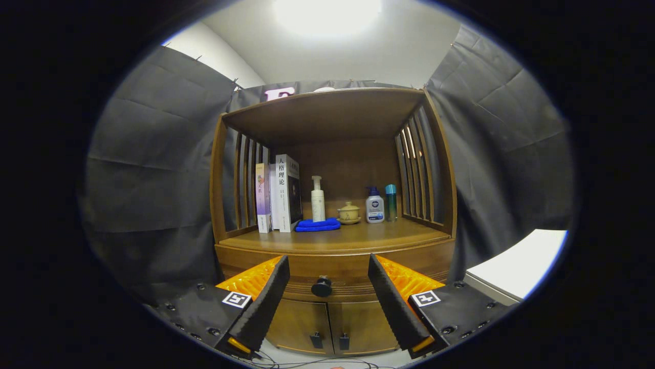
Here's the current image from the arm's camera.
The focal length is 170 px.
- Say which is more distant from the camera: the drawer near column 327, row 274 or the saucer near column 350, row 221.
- the saucer
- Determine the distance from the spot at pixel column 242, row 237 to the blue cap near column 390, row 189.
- approximately 49.0 centimeters
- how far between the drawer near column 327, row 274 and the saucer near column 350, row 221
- approximately 28.4 centimeters
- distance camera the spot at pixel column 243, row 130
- approximately 45.3 centimeters
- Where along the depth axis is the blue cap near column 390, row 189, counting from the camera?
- approximately 54.3 centimeters
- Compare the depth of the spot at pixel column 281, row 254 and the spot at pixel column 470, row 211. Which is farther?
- the spot at pixel column 470, row 211
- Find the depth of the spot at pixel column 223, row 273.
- approximately 30.1 centimeters
